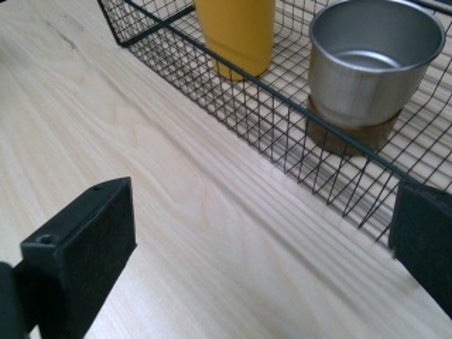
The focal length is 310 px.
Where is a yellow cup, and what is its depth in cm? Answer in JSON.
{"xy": [236, 20], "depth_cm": 24.3}
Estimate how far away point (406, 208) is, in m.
0.089
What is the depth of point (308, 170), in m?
0.237
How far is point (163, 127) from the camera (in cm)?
27.6
